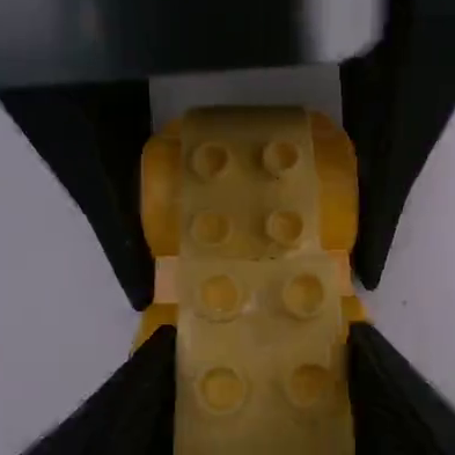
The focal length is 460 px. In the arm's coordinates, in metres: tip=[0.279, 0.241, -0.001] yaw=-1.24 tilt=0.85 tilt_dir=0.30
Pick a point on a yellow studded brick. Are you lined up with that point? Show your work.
Yellow studded brick: at (264, 346)
Going straight down, the gripper lands at: (267, 349)
Offset right in the picture ~ 0.000 m
Offset up in the picture ~ 0.000 m
Picture right, in the arm's axes = (cos(yaw), sin(yaw)) = (cos(-1.24), sin(-1.24)) = (0.325, -0.946)
Picture up, in the arm's axes = (-sin(yaw), cos(yaw)) = (0.946, 0.325)
Move = offset right * picture right + offset up * picture up = 0.000 * (0.325, -0.946) + 0.000 * (0.946, 0.325) = (0.000, 0.000) m
Target = tip + move = (0.279, 0.241) + (0.000, 0.000) = (0.279, 0.241) m
Length of the move = sqrt(0.000**2 + 0.000**2) = 0.000 m
Lined up (within 0.02 m)? 0.000 < 0.02, so yes
